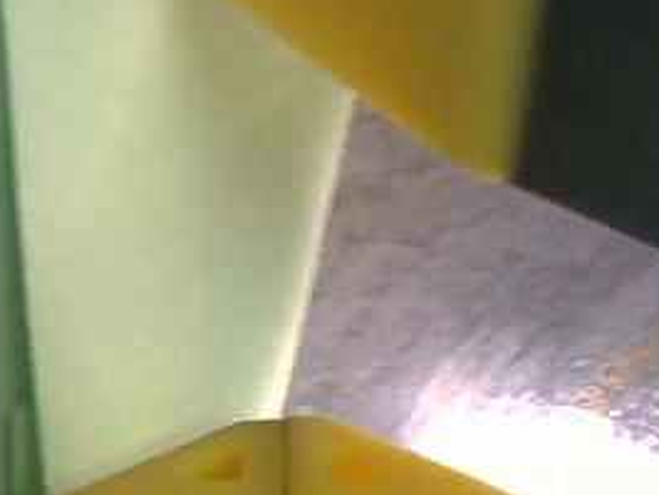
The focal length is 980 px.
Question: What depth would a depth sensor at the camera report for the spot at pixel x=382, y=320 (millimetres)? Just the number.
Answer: 133

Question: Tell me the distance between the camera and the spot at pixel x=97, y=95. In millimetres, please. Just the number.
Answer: 88

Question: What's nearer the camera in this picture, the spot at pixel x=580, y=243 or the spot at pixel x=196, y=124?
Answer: spot at pixel x=196, y=124

